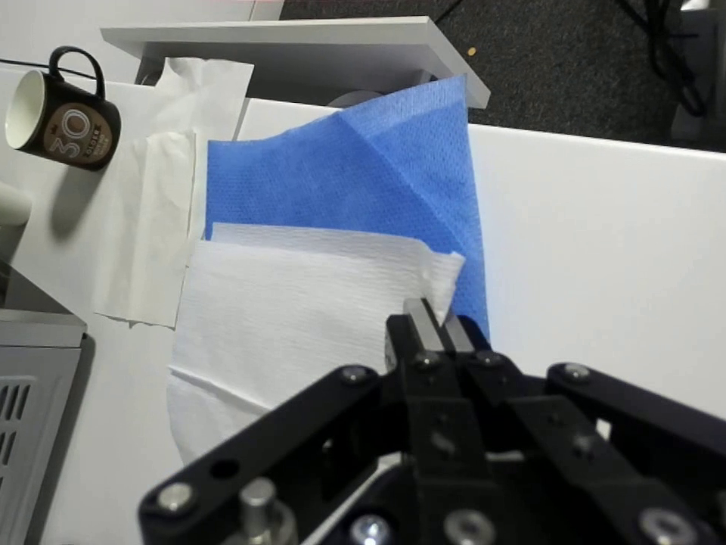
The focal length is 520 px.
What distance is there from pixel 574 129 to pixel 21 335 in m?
1.14

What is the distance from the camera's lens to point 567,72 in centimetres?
121.8

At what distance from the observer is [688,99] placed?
971mm

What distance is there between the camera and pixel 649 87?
1123 millimetres

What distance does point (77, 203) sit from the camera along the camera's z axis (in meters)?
0.61

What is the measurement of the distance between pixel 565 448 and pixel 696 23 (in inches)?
36.27

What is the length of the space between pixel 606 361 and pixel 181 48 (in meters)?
0.66

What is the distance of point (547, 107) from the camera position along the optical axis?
1230 millimetres

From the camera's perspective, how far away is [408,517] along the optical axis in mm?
78

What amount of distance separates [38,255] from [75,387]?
7.79 inches

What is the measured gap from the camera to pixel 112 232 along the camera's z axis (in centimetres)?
55.3

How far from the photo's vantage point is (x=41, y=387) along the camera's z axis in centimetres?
50.7

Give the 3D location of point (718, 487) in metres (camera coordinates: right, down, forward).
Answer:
(0.063, 0.038, 0.098)

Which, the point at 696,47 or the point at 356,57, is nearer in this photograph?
the point at 356,57

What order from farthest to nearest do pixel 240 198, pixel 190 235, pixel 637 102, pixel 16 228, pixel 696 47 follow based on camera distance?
pixel 637 102
pixel 696 47
pixel 16 228
pixel 190 235
pixel 240 198

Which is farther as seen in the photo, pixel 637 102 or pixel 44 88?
pixel 637 102

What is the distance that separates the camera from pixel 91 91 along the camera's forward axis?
0.61 meters

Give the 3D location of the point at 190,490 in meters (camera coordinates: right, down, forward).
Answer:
(-0.028, 0.035, 0.081)

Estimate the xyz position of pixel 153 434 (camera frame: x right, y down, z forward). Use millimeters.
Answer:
(-200, 155, 480)

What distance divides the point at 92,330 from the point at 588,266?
501 millimetres

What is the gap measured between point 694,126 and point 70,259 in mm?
1067

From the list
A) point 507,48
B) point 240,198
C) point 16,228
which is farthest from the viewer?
point 507,48

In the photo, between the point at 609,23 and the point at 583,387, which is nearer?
the point at 583,387
